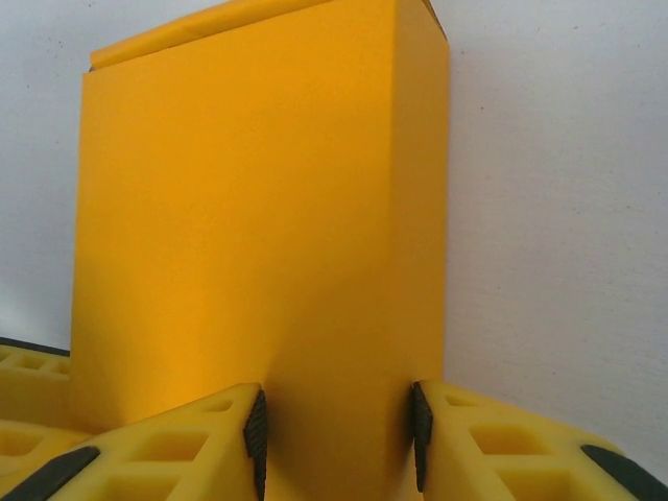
[request] Report the depth value at pixel (260, 38). I need it in cm. Leave out the unit.
[reply] 9.1
[request] How far is pixel (260, 38) located from pixel (450, 330)? I need it in cm. Leave out the unit.
[reply] 8.7
[request] Is pixel (409, 449) at less than 4 cm from the camera? (Y/N)
[reply] N.
[request] How far apart are pixel (325, 123) and pixel (597, 135) in real space, point to point? I need it in cm. Leave out the unit.
[reply] 6.8
[request] Camera distance of pixel (450, 330)? I need it in cm. Leave out the unit.
[reply] 11.2
[request] What distance is there between pixel (13, 193) and pixel (637, 386)? I need it in cm. Leave out the unit.
[reply] 27.8
[request] what is distance of pixel (637, 386) to the camera
I need it in cm. Leave out the unit.
[reply] 9.3
[request] What's the z-distance of pixel (597, 135) from the camera? I need it in cm. Leave out the unit.
[reply] 9.8
